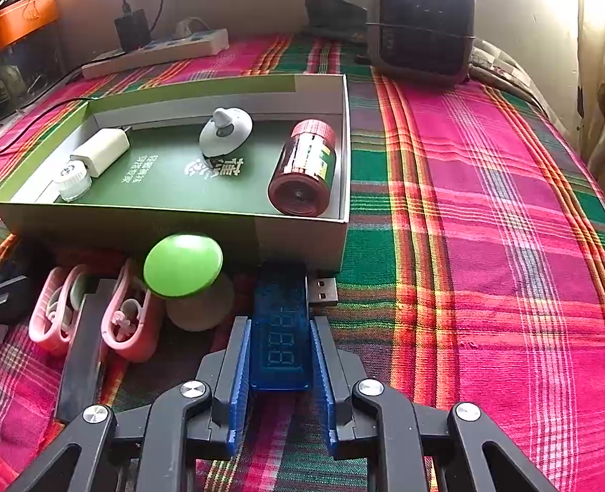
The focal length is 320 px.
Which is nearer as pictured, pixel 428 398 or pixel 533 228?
pixel 428 398

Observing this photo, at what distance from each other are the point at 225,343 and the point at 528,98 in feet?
1.437

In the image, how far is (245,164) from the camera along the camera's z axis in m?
0.202

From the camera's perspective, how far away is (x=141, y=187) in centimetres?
19.4

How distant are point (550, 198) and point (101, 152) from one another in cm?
33.7

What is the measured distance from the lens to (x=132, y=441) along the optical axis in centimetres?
5.9

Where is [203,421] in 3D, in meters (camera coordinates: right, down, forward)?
(-0.024, 0.043, 0.068)

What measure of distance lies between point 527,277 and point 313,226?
12.4cm

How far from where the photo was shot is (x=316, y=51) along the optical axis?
0.379 meters

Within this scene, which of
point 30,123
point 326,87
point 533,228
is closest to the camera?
point 533,228

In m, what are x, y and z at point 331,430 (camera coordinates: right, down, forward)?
(0.008, 0.044, 0.069)

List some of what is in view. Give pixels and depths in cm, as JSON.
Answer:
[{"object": "blue USB meter", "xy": [282, 325], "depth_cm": 12.3}, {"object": "red bottle", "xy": [305, 167], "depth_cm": 15.1}, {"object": "green-capped mushroom toy", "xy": [185, 267], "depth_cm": 11.8}, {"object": "heater", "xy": [423, 23], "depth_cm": 25.5}, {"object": "open green box", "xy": [133, 222], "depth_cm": 13.9}, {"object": "black strip", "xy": [83, 356], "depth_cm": 11.2}]

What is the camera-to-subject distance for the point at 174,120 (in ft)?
0.805

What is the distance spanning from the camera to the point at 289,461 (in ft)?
0.322

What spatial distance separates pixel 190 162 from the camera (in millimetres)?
208

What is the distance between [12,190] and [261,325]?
8.53 inches

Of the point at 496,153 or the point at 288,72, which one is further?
the point at 288,72

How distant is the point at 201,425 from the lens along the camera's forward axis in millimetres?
67
